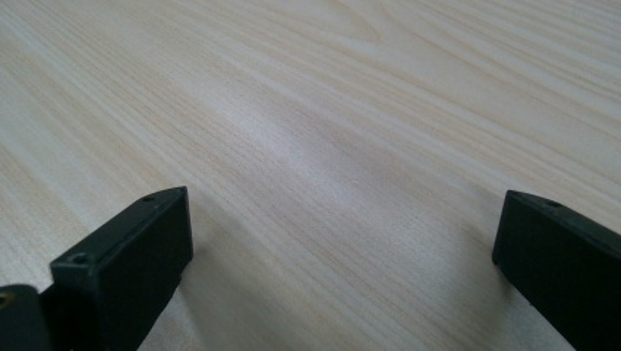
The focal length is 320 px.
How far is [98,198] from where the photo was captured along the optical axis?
0.11 metres

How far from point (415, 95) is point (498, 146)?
1.44 inches

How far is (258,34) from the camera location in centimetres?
14.3

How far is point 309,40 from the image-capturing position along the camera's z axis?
142 mm

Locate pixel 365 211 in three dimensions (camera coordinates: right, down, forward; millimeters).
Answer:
(18, 12, 106)

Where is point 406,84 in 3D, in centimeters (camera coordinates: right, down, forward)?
(4.0, -3.7, 13.0)

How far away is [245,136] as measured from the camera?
0.12 meters

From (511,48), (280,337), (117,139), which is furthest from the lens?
(511,48)

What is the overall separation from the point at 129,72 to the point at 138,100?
1.7 cm

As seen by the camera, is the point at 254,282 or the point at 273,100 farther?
the point at 273,100

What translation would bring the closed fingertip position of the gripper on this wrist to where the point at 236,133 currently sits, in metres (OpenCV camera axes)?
(-0.036, -0.022, 0.007)

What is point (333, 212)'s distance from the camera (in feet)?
0.35

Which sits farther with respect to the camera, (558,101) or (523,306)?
(558,101)

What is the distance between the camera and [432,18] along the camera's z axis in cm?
14.8

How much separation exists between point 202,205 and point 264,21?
0.302ft

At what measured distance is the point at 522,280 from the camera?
7.7 cm

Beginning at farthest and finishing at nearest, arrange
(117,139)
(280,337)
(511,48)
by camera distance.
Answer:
(511,48) > (117,139) > (280,337)

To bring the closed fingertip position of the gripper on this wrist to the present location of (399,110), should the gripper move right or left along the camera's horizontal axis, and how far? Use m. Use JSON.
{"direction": "right", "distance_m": 0.026}

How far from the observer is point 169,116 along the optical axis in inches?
4.86

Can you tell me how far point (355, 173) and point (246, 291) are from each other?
0.05m

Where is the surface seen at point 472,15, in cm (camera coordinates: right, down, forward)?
(7.7, -7.6, 14.9)

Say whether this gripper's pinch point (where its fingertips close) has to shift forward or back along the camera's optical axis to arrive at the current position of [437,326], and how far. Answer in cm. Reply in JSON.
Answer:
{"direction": "back", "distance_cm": 2.2}

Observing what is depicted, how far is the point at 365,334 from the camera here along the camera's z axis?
90mm

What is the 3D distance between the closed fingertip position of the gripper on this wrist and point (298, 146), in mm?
22

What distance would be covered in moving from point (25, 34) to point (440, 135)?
0.613ft

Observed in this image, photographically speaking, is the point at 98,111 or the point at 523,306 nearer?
the point at 523,306
